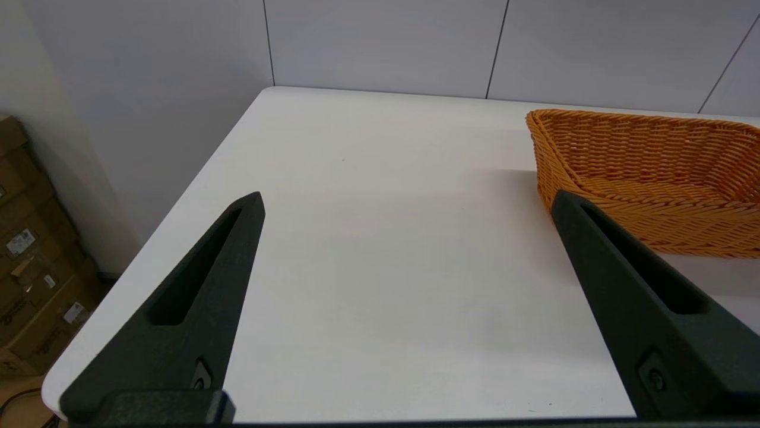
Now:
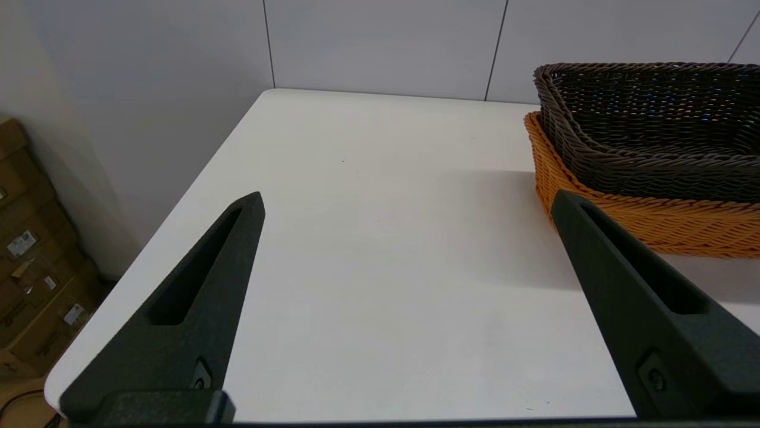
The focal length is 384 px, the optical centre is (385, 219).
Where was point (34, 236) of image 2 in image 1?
[33, 234]
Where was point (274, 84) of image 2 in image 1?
[274, 82]
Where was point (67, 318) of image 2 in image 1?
[67, 317]
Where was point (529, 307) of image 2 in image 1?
[531, 307]
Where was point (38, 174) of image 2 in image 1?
[37, 172]
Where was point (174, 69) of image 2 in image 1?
[174, 66]
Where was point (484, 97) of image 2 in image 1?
[485, 95]
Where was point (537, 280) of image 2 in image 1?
[539, 279]
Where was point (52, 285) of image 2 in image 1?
[52, 284]
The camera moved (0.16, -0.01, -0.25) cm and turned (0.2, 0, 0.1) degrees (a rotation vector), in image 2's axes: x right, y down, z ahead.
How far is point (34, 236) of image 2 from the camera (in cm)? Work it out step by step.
Same point in image 1: (33, 234)
Lens distortion: small
With the camera's turn undone = (33, 234) rotated by (-0.2, 0, -0.1) degrees = (33, 236)
Disparity in x = 33 - 34 = -1 px, too small to triangulate
Depth ≈ 91.9 cm
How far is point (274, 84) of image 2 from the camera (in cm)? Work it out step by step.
Same point in image 1: (274, 82)
Lens distortion: small
With the camera's turn undone = (274, 82) rotated by (-0.2, 0, -0.1) degrees = (274, 84)
Disparity in x = 274 - 274 = 0 px, too small to triangulate
Depth ≈ 71.4 cm
